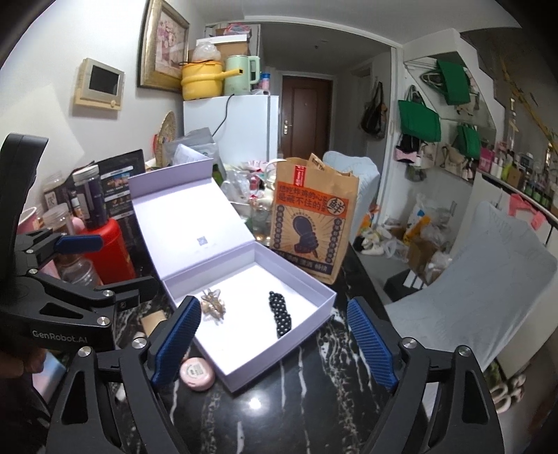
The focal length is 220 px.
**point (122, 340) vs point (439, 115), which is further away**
point (439, 115)

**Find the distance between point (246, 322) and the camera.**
339mm

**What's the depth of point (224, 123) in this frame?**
939mm

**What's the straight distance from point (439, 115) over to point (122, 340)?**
2585mm

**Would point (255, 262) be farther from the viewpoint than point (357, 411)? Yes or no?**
yes

